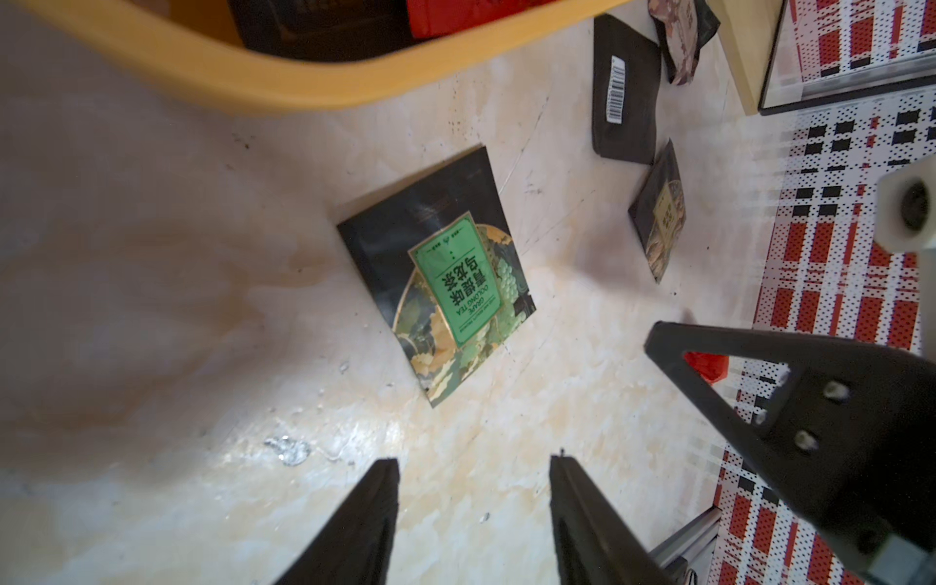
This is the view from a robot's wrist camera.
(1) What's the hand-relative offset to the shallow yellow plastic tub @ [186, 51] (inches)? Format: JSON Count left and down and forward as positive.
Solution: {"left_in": 1.5, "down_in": -3.7, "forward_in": -0.4}
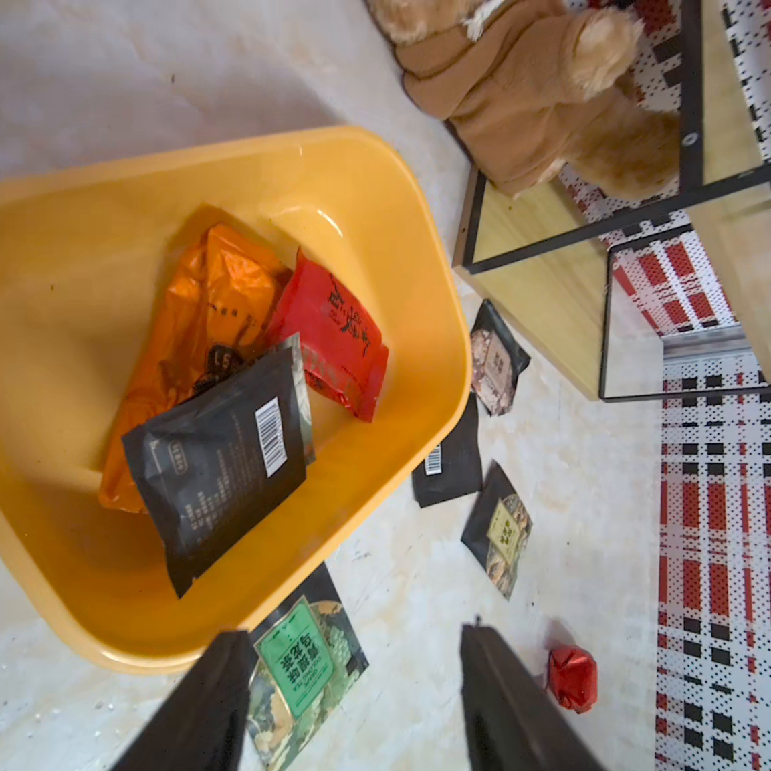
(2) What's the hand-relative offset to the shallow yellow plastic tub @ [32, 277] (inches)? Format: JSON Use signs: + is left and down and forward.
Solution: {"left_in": 5.2, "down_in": -1.8, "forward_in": 4.9}
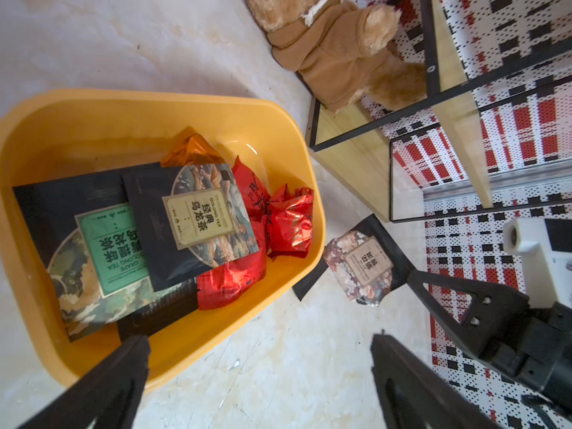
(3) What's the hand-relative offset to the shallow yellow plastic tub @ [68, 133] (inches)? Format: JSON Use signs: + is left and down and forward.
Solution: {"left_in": 4.9, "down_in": -2.4, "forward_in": 3.9}
